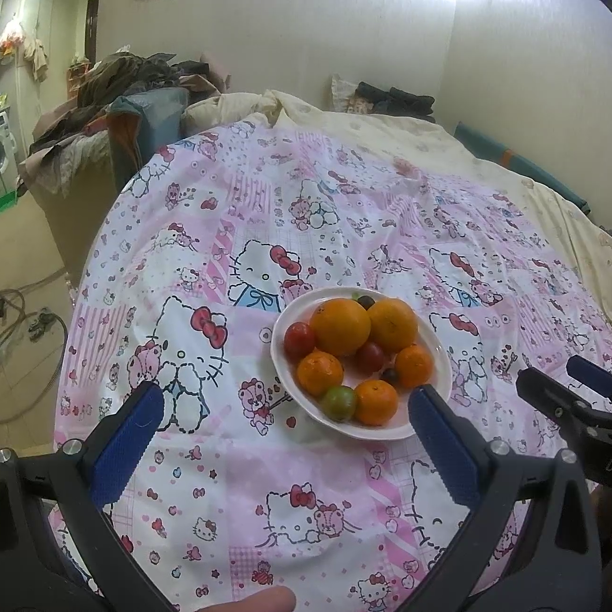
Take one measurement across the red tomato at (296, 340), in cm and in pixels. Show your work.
Actual span ~ 3.3 cm
Opposite edges: (284, 349), (313, 331)
Span in the image = sqrt((313 - 284)**2 + (349 - 331)**2) = 34 px
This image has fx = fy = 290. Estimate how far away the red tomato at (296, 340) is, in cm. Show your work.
Distance from the camera = focal length * actual span / span in the image = 290 * 3.3 / 34 = 28.1 cm
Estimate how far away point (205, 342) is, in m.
0.272
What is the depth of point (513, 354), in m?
0.313
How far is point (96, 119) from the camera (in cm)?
52.3
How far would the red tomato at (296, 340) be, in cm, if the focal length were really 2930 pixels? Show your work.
Distance from the camera = focal length * actual span / span in the image = 2930 * 3.3 / 34 = 284.4 cm
